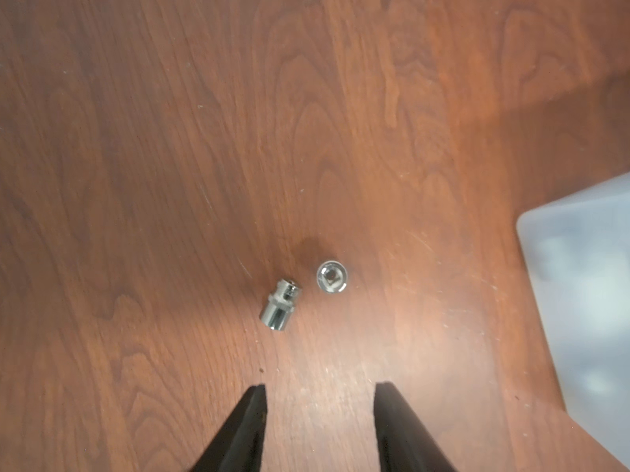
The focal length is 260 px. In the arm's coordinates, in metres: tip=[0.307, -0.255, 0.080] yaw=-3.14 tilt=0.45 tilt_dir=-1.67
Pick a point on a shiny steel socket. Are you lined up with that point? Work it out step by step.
Shiny steel socket: at (277, 312)
Going straight down, the gripper lands at: (318, 327)
Gap right in the image ≈ -0.023 m
Gap up in the image ≈ 0.013 m
Image right, in the arm's axes = (cos(yaw), sin(yaw)) = (cos(-3.14), sin(-3.14)) = (-1.000, -0.002)
Image up, in the arm's axes = (-sin(yaw), cos(yaw)) = (0.002, -1.000)
Move = gap right × image right + gap up × image up = -0.023 × (-1.000, -0.002) + 0.013 × (0.002, -1.000) = (0.023, -0.013) m
Goal = tip + move = (0.307, -0.255) + (0.023, -0.013) = (0.330, -0.268) m
Distance to move = √(0.023² + (-0.013)²) = 0.026 m
Lined up (within 0.02 m)? 0.026 ≥ 0.02, so no
